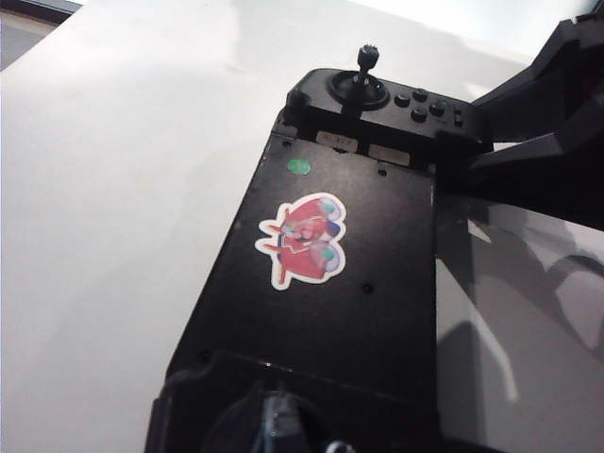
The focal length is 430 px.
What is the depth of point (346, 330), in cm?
13.9
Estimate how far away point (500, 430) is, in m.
0.158
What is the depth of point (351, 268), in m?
0.155
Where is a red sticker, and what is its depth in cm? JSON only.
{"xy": [304, 239], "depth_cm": 16.0}
